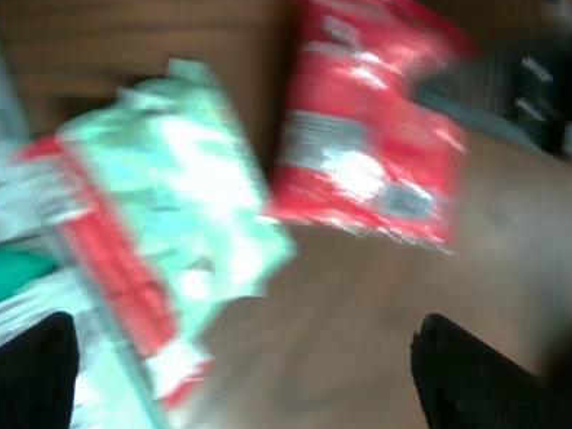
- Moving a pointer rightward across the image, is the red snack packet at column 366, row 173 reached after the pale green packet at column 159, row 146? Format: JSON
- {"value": "yes"}
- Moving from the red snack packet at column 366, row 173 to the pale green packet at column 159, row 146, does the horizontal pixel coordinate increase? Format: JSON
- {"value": "no"}
